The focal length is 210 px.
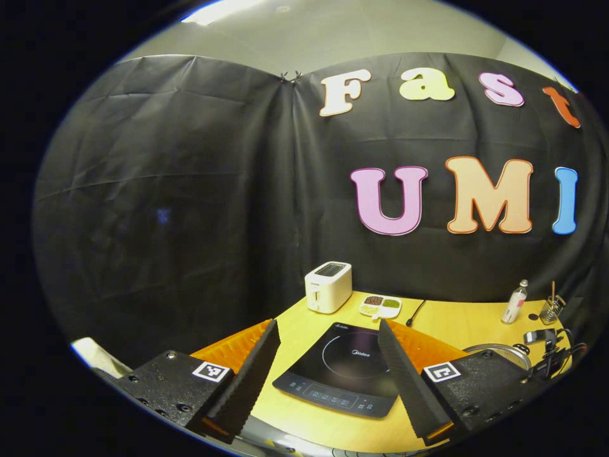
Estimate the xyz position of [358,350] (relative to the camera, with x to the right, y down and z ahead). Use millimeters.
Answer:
(126, 353, 414)

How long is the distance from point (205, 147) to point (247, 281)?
0.63 metres

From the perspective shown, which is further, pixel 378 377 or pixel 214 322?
pixel 214 322

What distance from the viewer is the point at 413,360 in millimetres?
73

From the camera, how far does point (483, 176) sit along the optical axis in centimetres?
46.6

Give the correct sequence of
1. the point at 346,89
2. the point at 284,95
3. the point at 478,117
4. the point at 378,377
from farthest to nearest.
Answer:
1. the point at 284,95
2. the point at 346,89
3. the point at 478,117
4. the point at 378,377

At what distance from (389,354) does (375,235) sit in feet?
2.25

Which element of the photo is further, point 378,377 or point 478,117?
point 478,117

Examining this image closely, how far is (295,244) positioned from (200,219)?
0.49 meters

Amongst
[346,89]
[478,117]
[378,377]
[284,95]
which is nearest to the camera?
[378,377]

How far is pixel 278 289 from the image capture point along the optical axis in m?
0.95

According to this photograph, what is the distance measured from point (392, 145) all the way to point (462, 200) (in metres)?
0.34

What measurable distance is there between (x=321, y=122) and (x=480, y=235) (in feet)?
2.79

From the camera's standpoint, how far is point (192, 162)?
617 mm

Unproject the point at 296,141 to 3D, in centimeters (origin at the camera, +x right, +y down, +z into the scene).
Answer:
(-5.2, -49.0, 93.1)

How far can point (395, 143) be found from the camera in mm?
634

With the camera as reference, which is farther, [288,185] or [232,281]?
[288,185]

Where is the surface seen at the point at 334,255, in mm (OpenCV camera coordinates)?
(130, 134, 867)

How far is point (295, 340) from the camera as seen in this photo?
53.2cm

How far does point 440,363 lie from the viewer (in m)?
0.06

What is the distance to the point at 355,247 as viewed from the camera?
0.80 m

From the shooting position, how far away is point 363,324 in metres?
0.58

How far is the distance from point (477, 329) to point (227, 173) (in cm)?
106.9
